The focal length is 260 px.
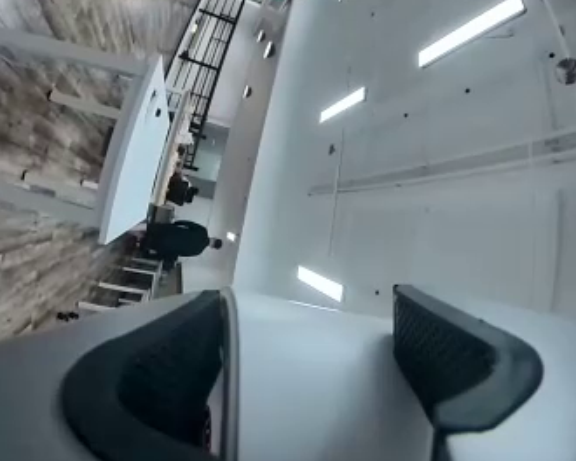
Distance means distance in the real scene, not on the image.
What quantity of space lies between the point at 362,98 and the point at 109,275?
15.283 feet

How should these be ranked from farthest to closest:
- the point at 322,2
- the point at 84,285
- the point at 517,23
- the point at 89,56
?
the point at 322,2 > the point at 84,285 > the point at 517,23 > the point at 89,56

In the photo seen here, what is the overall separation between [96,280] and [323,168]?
419.9cm

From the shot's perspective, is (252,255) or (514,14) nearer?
(514,14)

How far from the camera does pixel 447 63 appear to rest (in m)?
2.552

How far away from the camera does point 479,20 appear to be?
1.389 m

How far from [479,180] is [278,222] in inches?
141.05

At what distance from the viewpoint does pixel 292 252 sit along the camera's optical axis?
17.142 feet

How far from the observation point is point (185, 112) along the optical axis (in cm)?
225.5

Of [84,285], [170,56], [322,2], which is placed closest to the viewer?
[84,285]

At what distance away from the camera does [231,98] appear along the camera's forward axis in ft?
21.015

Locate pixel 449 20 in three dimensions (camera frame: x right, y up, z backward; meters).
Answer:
(2.248, 2.776, -2.468)

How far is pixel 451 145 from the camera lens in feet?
8.242

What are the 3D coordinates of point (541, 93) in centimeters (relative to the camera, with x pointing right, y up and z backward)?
(229.6, 108.7, -154.2)

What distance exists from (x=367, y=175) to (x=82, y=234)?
3666 millimetres

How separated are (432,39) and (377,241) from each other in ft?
9.916

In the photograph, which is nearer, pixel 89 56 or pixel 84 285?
pixel 89 56

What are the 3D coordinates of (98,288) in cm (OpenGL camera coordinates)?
(-265.9, -94.0, -341.1)

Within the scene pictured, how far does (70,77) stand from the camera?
1.181m

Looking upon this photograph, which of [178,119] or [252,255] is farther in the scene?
[252,255]

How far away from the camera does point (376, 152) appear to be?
3.734 metres

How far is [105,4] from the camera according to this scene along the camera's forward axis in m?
1.127

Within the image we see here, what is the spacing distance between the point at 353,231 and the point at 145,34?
369.5cm
